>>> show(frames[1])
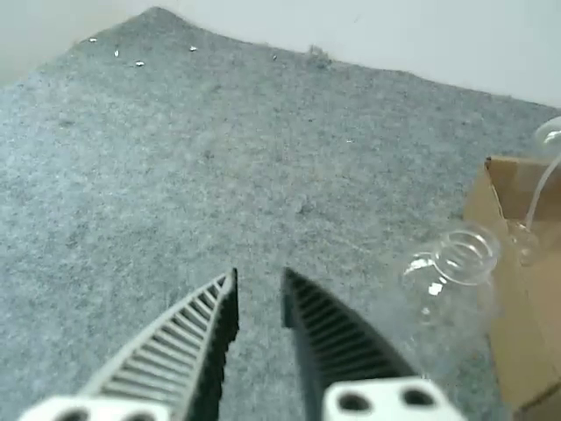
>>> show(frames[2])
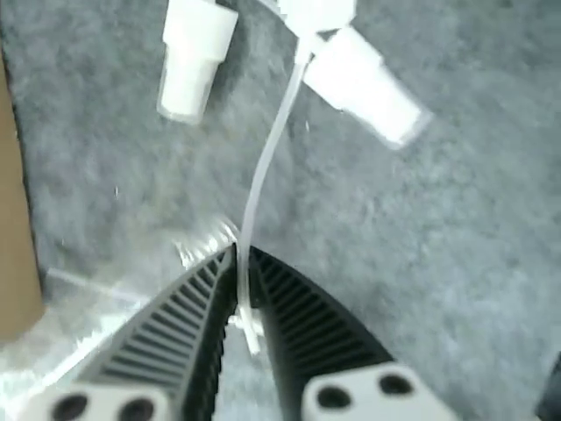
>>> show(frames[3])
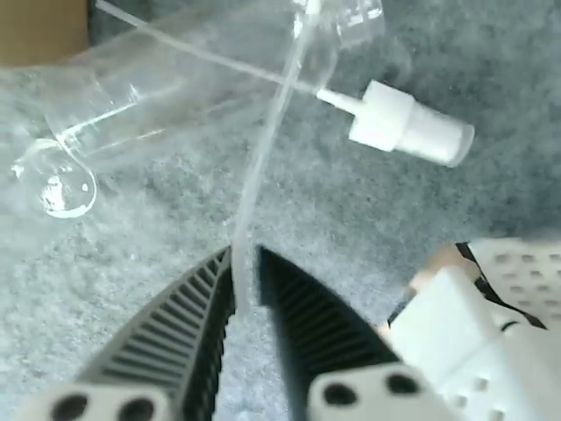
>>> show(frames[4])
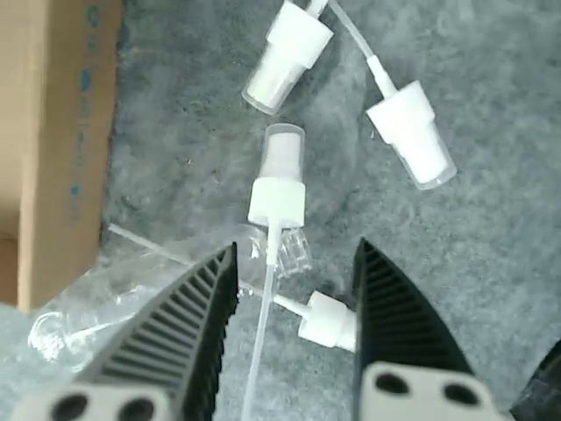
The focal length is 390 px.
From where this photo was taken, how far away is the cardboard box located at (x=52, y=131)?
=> 14.1 cm
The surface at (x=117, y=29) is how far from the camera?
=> 17.0 cm
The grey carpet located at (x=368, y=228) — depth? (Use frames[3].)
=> 18.0 cm
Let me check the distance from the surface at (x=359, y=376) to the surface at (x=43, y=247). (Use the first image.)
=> 29.3 cm
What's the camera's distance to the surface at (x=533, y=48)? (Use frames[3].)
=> 14.6 cm
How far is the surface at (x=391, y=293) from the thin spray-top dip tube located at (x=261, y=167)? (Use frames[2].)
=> 7.5 cm
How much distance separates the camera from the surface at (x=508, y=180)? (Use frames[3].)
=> 16.6 cm
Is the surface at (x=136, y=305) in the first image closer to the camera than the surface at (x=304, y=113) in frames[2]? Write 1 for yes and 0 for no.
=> 0
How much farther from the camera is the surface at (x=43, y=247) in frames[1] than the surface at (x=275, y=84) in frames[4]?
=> 13.9 cm
